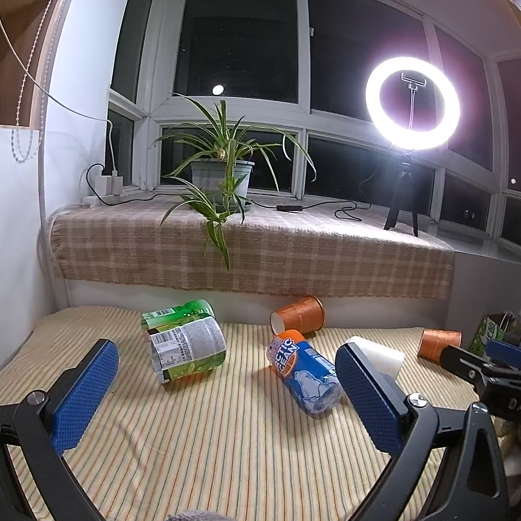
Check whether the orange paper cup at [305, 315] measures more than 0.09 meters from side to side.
No

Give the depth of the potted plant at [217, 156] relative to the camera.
I'd estimate 52.0 centimeters.

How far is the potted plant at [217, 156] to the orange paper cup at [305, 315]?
approx 36.6 centimeters

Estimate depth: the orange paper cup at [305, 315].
Around 44.3 centimeters.

